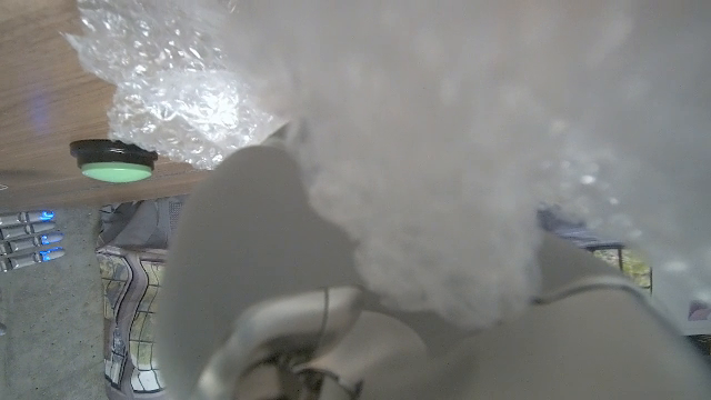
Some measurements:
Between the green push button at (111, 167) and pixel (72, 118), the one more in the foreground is pixel (72, 118).
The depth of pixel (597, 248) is 22in.
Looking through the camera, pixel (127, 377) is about 31in away.
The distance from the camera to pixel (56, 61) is 7in.
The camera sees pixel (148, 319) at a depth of 30in.
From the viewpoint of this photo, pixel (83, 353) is 33in away.
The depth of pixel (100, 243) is 34in.
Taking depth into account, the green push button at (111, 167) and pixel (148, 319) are 26in apart.
